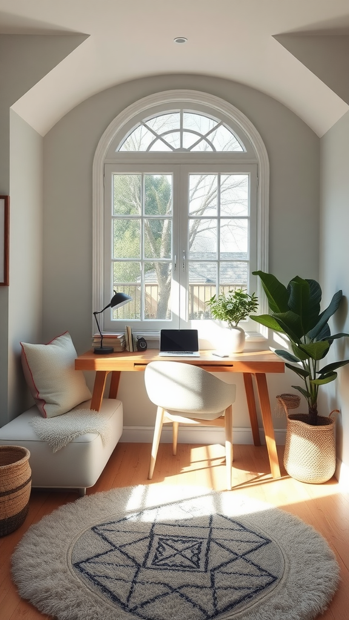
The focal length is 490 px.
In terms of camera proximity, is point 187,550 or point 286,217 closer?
point 187,550

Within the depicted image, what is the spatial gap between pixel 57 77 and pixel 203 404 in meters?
2.42

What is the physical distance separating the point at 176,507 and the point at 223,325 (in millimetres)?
1597

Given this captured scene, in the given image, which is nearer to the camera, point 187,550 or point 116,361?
point 187,550

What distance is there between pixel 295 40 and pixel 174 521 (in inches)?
119

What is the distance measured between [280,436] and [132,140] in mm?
2714

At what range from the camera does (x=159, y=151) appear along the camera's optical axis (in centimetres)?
398

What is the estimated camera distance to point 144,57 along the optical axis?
3.51 m

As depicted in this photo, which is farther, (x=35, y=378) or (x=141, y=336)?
(x=141, y=336)

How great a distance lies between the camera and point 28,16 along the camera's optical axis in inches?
115

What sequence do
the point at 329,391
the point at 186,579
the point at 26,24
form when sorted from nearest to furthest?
the point at 186,579
the point at 26,24
the point at 329,391

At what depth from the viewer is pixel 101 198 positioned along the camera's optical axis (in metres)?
3.94

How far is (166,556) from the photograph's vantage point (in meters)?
2.28

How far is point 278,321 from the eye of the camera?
3.22 m

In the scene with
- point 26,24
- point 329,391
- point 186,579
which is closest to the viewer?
point 186,579

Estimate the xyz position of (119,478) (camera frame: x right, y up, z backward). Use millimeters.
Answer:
(-363, -1117, -3219)

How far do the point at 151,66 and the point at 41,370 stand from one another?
2.41m

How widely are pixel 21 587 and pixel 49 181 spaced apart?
2.93m

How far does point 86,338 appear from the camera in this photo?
3971 mm

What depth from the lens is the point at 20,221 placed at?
3469mm

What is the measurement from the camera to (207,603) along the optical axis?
1.94 metres

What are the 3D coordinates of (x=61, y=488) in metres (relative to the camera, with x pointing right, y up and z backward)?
(-0.69, -1.09, -2.97)

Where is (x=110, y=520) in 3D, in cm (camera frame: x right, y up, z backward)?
(-34, -113, -262)
